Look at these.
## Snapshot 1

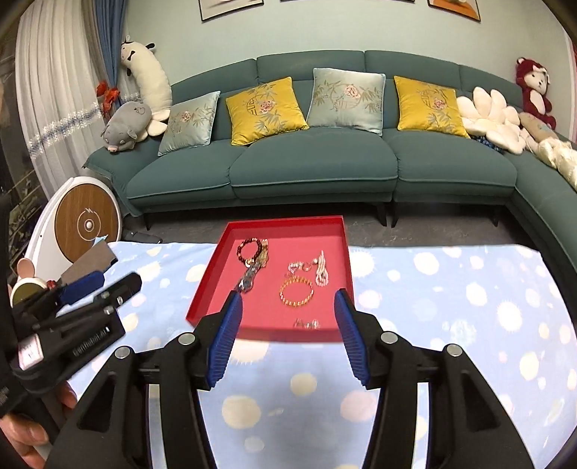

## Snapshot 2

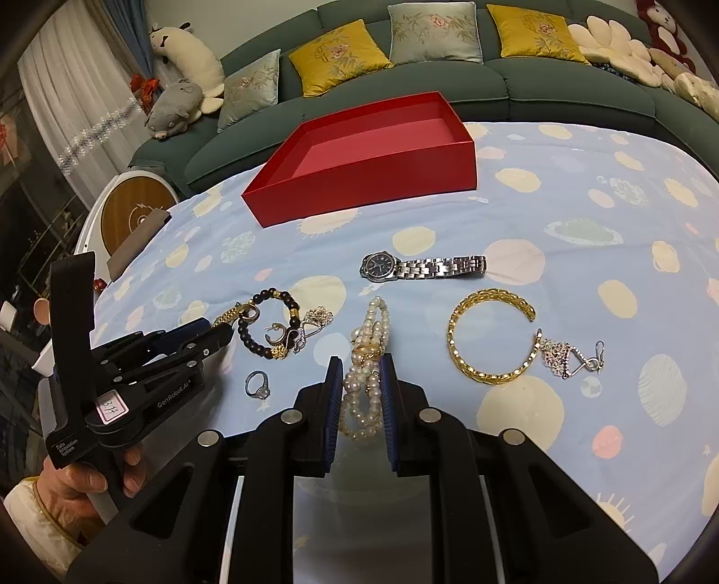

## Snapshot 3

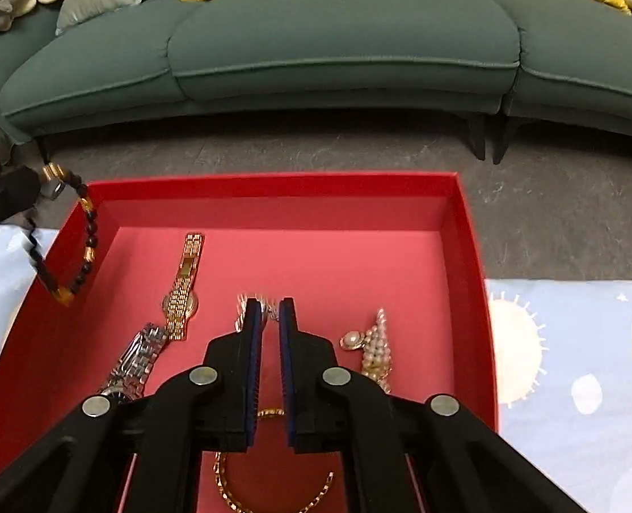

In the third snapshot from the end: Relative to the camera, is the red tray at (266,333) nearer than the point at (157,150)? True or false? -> true
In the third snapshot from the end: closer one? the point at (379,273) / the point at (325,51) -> point at (379,273)
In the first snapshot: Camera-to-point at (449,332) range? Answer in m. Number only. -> 0.261
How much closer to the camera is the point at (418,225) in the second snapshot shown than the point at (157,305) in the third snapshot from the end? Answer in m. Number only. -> 0.154
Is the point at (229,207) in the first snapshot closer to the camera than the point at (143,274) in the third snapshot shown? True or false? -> false
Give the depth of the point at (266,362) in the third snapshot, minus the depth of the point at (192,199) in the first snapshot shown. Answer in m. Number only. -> -0.846
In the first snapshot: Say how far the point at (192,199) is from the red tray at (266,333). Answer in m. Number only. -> 0.905
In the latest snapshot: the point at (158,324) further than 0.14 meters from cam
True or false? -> true
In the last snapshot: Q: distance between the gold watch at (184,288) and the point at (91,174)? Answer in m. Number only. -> 0.987
